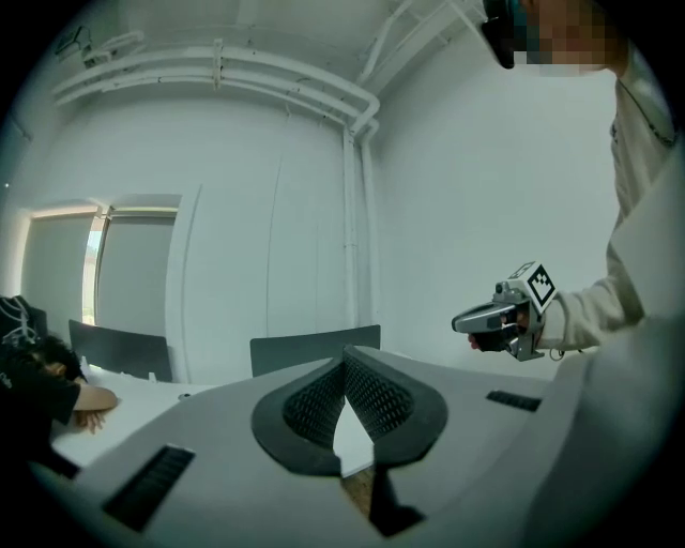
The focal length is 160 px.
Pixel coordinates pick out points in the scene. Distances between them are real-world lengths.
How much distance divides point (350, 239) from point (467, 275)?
2.500 feet

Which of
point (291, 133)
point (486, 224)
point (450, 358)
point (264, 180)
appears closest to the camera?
point (486, 224)

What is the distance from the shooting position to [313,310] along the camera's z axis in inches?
39.13

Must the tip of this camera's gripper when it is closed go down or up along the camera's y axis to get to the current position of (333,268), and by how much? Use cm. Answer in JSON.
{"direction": "up", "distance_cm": 7.1}

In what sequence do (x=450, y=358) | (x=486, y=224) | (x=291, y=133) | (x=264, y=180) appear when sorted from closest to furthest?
1. (x=486, y=224)
2. (x=450, y=358)
3. (x=264, y=180)
4. (x=291, y=133)

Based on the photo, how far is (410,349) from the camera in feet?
3.411

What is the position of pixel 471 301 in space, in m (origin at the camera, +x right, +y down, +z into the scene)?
(0.726, 0.172, 0.753)

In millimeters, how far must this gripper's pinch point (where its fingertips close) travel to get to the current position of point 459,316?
228

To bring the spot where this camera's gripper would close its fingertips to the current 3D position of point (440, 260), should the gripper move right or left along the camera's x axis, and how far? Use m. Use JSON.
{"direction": "right", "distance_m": 0.610}

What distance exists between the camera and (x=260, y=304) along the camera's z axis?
2.779ft

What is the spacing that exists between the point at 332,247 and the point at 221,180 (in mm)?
856

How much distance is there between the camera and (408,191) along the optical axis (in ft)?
3.693

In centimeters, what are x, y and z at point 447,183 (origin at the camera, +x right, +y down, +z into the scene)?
(69.1, -56.6, 86.4)

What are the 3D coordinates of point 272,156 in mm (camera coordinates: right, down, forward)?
(-493, -816, 966)

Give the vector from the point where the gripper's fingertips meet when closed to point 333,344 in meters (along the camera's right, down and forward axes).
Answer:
(-0.055, 0.379, 0.789)

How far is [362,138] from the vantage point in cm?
137.0

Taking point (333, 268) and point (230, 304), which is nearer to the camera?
point (230, 304)

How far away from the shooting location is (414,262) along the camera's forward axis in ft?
3.495

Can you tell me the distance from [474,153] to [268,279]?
145.8 cm

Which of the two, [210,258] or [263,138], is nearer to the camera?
[210,258]

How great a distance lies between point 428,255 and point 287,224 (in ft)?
3.072

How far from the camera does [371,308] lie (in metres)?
1.143

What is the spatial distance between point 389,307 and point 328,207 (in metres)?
0.879

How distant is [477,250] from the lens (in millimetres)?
730

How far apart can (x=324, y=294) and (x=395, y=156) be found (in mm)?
1322

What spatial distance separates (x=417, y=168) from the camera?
1.047 metres
